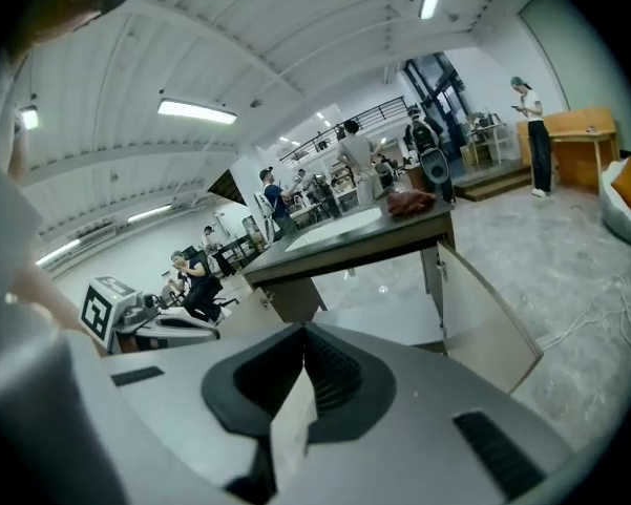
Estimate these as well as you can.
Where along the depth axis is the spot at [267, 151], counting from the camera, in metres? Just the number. 3.43
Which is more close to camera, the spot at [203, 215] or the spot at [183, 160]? spot at [183, 160]
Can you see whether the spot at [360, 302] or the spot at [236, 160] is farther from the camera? spot at [236, 160]
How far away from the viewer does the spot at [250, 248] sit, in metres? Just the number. 4.03
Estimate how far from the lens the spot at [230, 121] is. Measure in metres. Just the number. 1.78
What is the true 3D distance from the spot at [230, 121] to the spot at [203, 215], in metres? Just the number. 3.57
